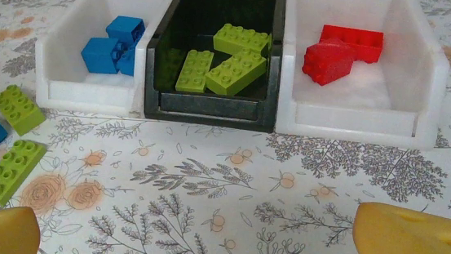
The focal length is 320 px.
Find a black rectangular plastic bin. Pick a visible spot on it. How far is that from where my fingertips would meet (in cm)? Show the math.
Where the fingertips would meet: at (196, 221), depth ≈ 9.3 cm
Black rectangular plastic bin: at (205, 2), depth ≈ 39.0 cm
Ahead = object depth − fingertip depth = 39.0 − 9.3 = 29.7 cm
Right of the fingertips ≈ 1.4 cm
Down from the fingertips ≈ -15.5 cm
Distance = √(ahead² + right² + down²) = √(29.7² + 1.4² + (-15.5)²) = 33.5 cm
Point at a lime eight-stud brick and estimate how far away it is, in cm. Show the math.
Location: (22, 113)
Edge pixels: (6, 118), (29, 99)
Size in the image = √((29 − 6)² + (118 − 99)²) = 30 px
Actual size ≈ 3.1 cm
Depth = focal length × actual size ÷ size in the image = 320 × 3.1 ÷ 30 = 33.1 cm
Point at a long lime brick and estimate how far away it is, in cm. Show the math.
Location: (234, 75)
Edge pixels: (211, 90), (261, 56)
Size in the image = √((261 − 211)² + (90 − 56)²) = 60 px
Actual size ≈ 6.7 cm
Depth = focal length × actual size ÷ size in the image = 320 × 6.7 ÷ 60 = 35.7 cm
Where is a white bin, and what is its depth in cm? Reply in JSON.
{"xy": [394, 100], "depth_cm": 30.2}
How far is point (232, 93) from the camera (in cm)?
34.0
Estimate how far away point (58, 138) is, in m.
0.332
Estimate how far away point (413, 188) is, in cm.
25.2
